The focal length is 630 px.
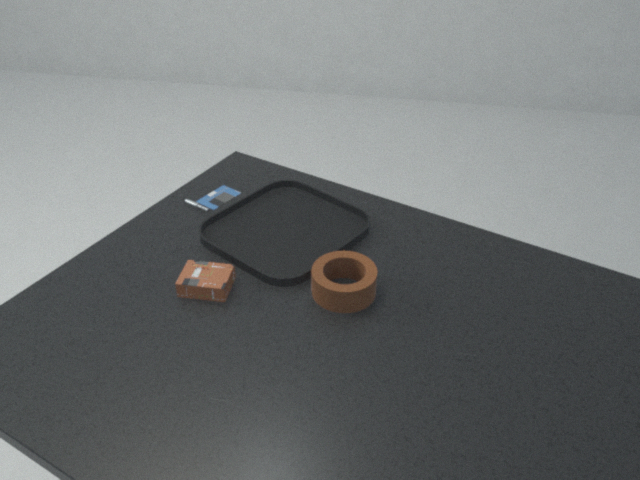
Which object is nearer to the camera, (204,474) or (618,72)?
(204,474)

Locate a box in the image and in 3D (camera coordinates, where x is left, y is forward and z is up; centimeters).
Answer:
(205, 281), at (20.1, 110.7, -7.3)

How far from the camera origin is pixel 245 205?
1.357 m

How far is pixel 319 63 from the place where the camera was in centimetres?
398.6

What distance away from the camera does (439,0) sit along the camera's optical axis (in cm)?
364.2

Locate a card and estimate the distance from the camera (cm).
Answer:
[218, 197], 138.6 cm

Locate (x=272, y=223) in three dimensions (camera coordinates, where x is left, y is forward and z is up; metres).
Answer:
(0.098, 1.302, 0.034)

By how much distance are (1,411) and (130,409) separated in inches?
7.34

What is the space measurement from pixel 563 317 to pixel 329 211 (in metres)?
0.511

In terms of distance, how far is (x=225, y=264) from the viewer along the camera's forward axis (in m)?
1.146

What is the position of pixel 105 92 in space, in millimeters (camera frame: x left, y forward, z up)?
(1394, 4102, 958)

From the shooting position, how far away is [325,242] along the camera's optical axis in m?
1.249

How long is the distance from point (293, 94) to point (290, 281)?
311.7 cm

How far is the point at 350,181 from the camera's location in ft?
10.500

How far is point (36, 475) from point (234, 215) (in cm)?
111.5

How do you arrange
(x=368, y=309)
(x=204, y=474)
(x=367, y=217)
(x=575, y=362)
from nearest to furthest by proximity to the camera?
(x=204, y=474) < (x=575, y=362) < (x=368, y=309) < (x=367, y=217)

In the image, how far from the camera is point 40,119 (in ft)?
12.387

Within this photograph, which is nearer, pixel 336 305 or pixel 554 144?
pixel 336 305

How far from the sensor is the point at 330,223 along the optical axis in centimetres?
130.2
